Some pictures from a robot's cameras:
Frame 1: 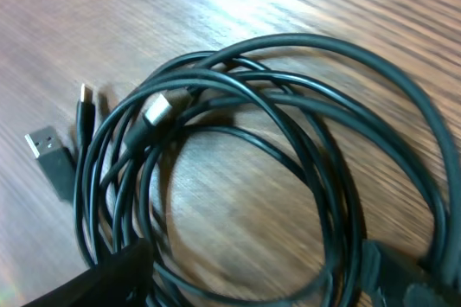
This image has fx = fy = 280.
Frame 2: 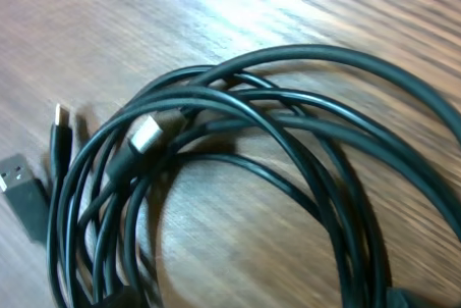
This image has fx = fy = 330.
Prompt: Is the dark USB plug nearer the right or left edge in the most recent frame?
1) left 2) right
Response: 1) left

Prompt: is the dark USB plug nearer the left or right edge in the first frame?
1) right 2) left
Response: 2) left

